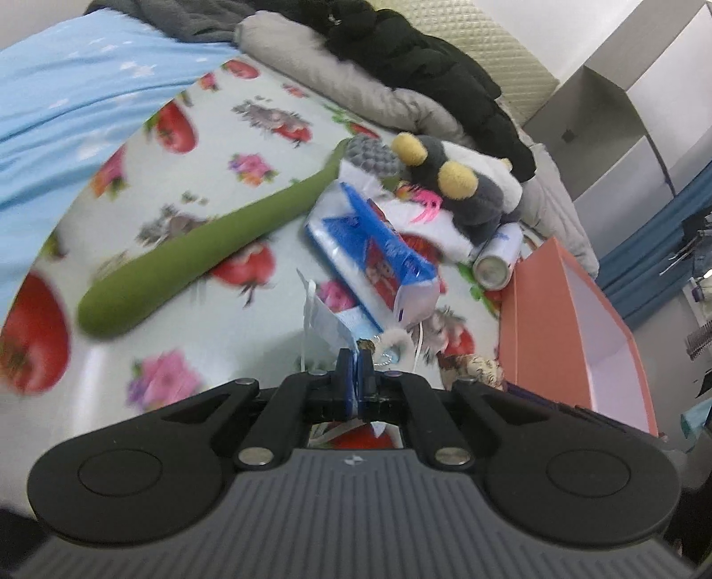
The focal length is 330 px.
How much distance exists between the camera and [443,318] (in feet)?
1.278

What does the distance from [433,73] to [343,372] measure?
72.9 centimetres

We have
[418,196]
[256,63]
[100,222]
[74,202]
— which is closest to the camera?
[74,202]

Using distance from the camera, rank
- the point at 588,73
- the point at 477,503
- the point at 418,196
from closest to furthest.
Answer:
the point at 477,503 → the point at 418,196 → the point at 588,73

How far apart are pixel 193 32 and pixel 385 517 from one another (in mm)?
741

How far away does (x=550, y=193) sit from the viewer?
1.000 meters

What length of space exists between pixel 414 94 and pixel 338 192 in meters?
0.434

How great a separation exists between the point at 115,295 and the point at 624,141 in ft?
8.030

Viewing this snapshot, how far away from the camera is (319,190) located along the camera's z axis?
0.362 metres

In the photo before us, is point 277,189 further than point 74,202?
Yes

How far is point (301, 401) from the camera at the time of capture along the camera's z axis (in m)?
0.083

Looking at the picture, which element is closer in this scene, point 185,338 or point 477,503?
point 477,503

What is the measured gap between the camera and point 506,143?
625 millimetres

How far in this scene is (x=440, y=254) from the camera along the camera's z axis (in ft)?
1.542

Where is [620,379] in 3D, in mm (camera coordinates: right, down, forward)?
(509, 189, 468)

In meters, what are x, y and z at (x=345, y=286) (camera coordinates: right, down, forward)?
(-0.010, 0.006, 0.331)

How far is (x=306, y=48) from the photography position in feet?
1.897

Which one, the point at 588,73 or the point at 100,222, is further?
the point at 588,73

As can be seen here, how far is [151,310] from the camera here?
0.661 feet

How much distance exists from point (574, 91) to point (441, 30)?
1.004 meters

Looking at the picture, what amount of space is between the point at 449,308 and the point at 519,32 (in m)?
2.071

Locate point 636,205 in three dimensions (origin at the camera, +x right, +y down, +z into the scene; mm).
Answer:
(2023, -546, 1716)

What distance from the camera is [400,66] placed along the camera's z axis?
0.623 m
